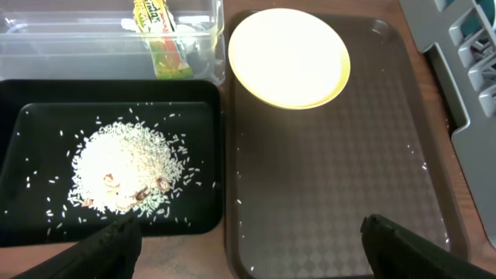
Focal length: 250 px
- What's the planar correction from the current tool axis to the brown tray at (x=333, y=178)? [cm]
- To center the brown tray at (x=333, y=178) on the tool axis, the gripper moves 11.2 centimeters to the right and 12.2 centimeters down.
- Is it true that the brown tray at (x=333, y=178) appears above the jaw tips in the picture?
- Yes.
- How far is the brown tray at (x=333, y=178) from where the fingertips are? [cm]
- About 26.6 centimeters from the brown tray at (x=333, y=178).
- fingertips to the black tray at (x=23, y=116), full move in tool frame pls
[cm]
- Move the gripper 29.1 centimeters to the left, 4.1 centimeters down and 22.9 centimeters forward.
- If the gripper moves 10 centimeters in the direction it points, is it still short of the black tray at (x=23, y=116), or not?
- Yes.
